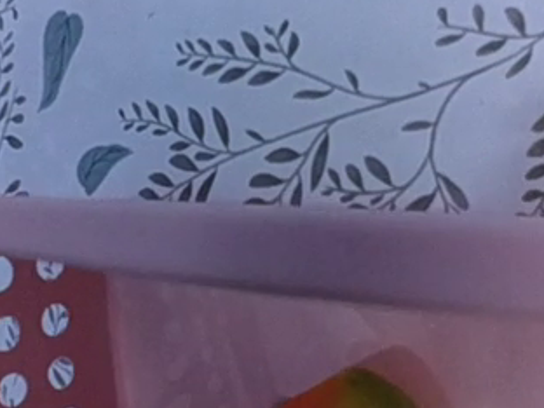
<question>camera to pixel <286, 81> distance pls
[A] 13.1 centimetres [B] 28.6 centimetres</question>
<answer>[A] 13.1 centimetres</answer>
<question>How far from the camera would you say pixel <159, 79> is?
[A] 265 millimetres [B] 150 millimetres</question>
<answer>[B] 150 millimetres</answer>
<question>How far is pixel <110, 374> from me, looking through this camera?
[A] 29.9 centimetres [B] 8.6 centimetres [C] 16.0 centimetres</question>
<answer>[C] 16.0 centimetres</answer>
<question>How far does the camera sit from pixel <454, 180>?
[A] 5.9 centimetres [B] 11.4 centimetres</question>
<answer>[B] 11.4 centimetres</answer>
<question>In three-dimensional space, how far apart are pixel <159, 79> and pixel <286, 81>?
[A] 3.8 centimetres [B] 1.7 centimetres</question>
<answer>[A] 3.8 centimetres</answer>
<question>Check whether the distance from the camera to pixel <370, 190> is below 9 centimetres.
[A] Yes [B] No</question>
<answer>[B] No</answer>
